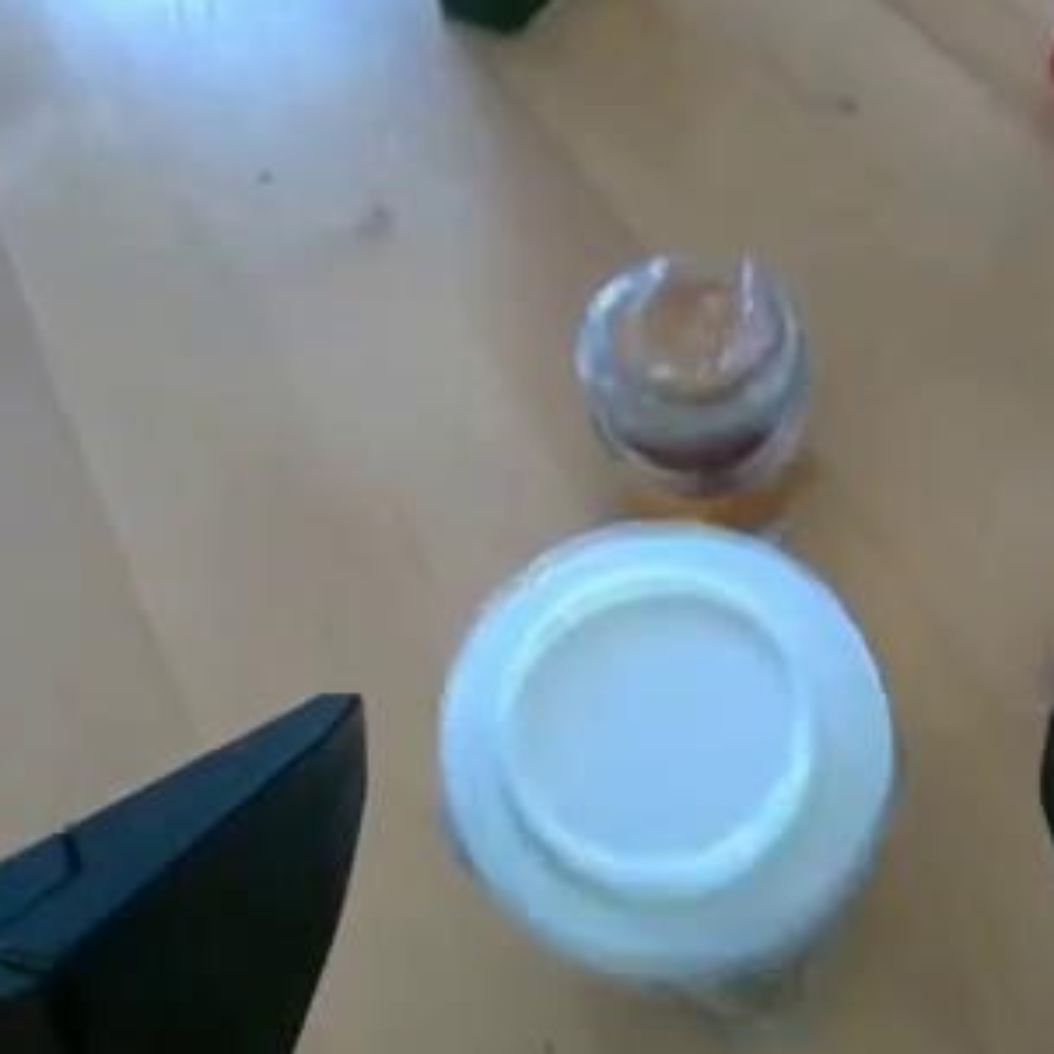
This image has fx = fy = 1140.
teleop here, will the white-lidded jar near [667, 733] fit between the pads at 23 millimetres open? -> no
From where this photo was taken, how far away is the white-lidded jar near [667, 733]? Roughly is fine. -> about 109 millimetres
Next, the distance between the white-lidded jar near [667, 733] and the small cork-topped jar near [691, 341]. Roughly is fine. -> about 97 millimetres
